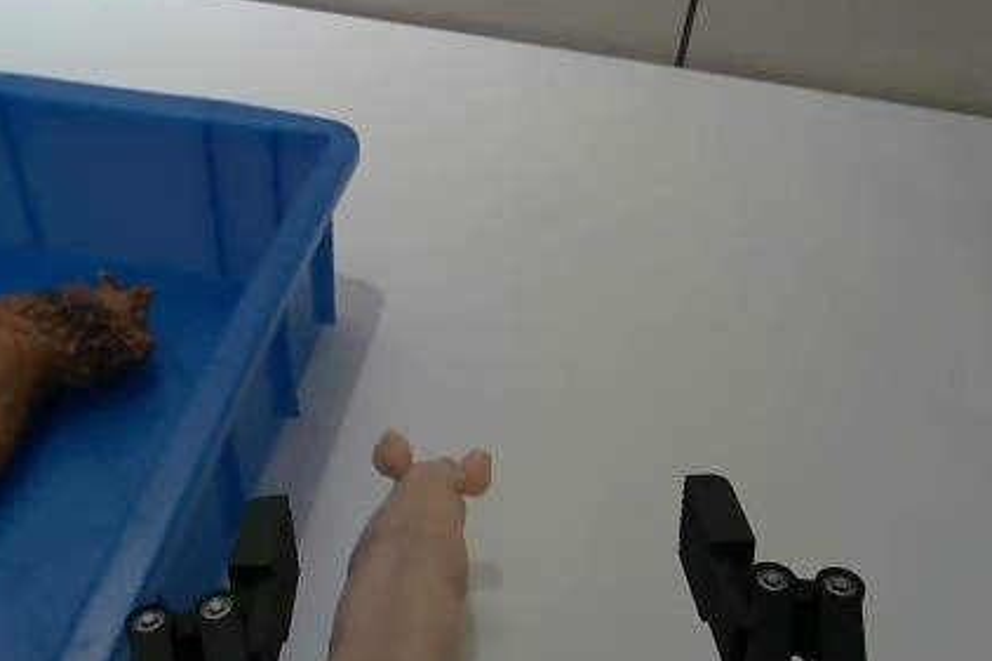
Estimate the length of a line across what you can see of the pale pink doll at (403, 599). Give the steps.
Physical span ~ 2.8 cm
Edge pixels: (347, 584), (467, 617)
Span in the image = sqrt((467 - 347)**2 + (617 - 584)**2) = 124 px
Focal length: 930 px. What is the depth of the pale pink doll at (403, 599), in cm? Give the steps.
Depth = focal length * physical span / span in the image = 930 * 2.8 / 124 = 21.0 cm
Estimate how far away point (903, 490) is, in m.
0.301
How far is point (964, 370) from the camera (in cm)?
35.0
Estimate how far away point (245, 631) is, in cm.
14.7
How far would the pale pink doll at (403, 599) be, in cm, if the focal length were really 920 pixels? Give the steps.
Depth = focal length * physical span / span in the image = 920 * 2.8 / 124 = 20.8 cm
